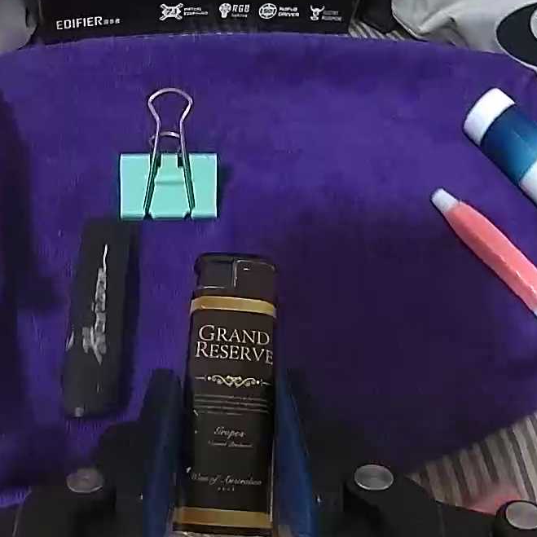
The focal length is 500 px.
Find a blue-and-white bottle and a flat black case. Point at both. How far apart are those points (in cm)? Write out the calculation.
Blue-and-white bottle: pixel (526, 151), depth ≈ 23.4 cm
Flat black case: pixel (99, 319), depth ≈ 17.2 cm
Gap across the image ≈ 22.3 cm
Depth gap = 23.4 - 17.2 = 6.2 cm
Straight-line distance = √(gap across the image² + depth gap²) = √(22.3² + 6.2²) = 23.1 cm
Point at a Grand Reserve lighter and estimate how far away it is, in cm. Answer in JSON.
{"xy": [232, 390], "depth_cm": 11.7}
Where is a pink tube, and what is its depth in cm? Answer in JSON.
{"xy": [499, 257], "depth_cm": 21.2}
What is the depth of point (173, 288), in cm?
19.3
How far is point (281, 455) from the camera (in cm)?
10.4
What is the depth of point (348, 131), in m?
0.258
